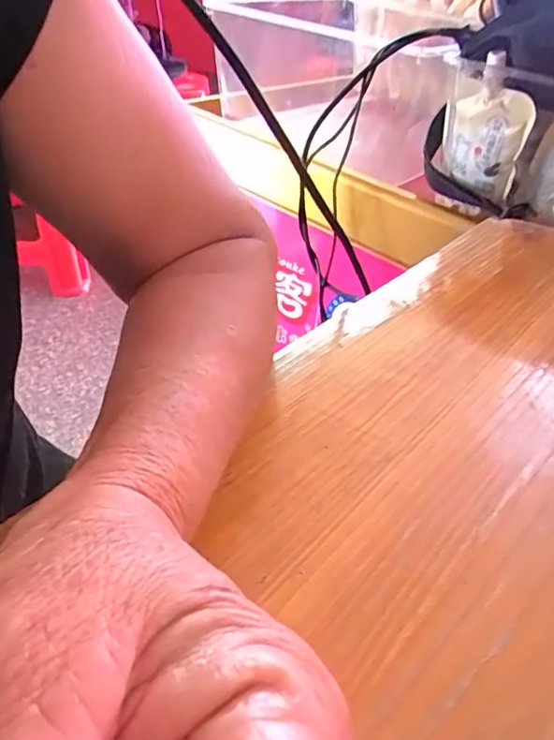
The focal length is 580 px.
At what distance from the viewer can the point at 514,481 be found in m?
0.246

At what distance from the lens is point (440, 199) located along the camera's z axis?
1.954 ft

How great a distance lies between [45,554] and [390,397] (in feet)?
0.675

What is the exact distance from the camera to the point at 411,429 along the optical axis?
26.5cm

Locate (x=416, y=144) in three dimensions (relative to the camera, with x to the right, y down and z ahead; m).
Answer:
(0.144, -0.232, 0.592)

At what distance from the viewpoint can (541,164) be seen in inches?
21.09

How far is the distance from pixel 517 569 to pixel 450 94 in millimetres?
484

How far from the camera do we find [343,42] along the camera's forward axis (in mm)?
911

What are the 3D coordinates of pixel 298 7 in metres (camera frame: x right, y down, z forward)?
(0.033, -0.552, 0.875)

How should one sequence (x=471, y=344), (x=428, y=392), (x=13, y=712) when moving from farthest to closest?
(x=471, y=344), (x=428, y=392), (x=13, y=712)

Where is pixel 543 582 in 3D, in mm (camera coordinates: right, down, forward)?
(96, 77, 208)

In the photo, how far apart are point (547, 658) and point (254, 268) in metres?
0.194

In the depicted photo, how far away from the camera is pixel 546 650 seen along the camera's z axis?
187mm

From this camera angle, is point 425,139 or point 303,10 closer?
point 425,139

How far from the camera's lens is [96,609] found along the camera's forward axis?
92 millimetres

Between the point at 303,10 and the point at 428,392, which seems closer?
the point at 428,392

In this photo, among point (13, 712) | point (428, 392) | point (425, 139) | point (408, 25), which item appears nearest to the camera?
point (13, 712)

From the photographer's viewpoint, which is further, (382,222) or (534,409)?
(382,222)

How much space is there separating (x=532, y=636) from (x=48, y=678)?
166mm

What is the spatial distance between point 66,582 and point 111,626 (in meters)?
0.013

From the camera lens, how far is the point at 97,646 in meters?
0.087

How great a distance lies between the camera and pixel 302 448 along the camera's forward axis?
10.18 inches

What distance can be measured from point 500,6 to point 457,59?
51 mm
